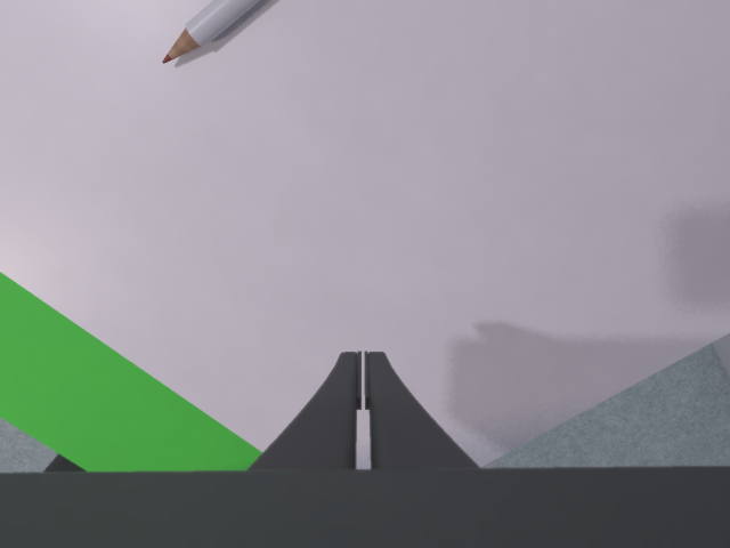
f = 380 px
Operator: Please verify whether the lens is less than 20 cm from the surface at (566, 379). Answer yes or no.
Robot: No.
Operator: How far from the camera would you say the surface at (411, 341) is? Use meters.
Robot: Around 0.238 m.
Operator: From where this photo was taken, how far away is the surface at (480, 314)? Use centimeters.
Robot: Around 22.8 cm.
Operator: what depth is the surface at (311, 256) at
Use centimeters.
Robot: Around 21.4 cm.
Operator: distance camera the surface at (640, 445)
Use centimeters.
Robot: Around 150.7 cm.
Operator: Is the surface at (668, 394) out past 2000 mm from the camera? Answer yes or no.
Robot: No.
